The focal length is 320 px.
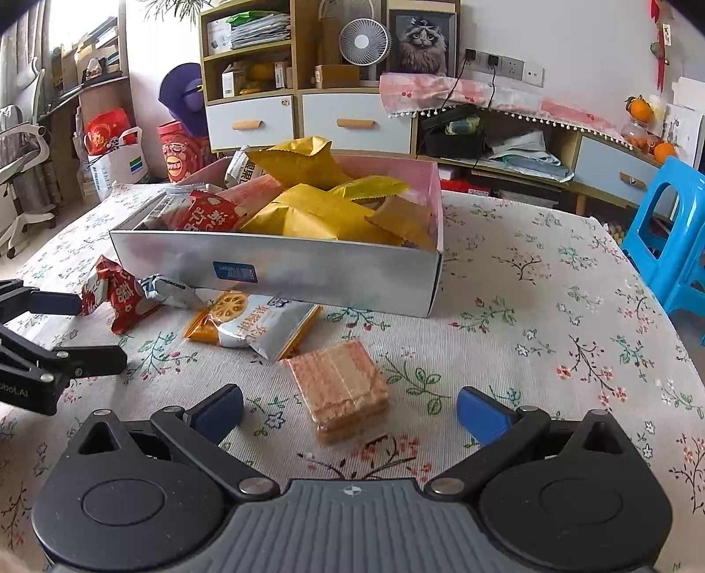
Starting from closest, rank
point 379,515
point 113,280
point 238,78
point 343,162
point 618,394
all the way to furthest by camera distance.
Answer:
point 379,515, point 618,394, point 113,280, point 343,162, point 238,78

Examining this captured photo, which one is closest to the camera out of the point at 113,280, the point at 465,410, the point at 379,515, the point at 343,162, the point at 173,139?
the point at 379,515

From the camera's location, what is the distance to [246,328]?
0.169 meters

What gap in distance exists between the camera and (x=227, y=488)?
5.4 centimetres

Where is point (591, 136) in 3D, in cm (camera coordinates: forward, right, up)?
(72.4, 75.5, 55.5)

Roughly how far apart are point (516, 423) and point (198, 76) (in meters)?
1.520

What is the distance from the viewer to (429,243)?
0.176 meters

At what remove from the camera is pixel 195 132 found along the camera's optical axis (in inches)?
43.26

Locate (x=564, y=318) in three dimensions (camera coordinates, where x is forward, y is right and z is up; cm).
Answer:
(19.9, 15.0, -0.5)

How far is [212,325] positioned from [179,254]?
0.225 ft

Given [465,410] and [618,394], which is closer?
[465,410]

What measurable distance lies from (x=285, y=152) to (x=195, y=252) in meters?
0.114

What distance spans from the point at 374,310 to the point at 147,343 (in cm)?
14.9

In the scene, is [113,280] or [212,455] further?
[113,280]

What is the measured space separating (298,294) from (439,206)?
0.116 metres

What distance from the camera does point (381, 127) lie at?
36.55 inches

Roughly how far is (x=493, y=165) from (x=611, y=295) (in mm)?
833

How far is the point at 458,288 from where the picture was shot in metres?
0.223

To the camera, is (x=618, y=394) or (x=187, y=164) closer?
(x=618, y=394)

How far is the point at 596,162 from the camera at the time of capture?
30.35 inches

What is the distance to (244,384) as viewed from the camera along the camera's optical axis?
159mm

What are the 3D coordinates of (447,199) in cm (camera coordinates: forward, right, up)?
(35.0, 10.7, 12.8)

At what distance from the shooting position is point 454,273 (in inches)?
9.34
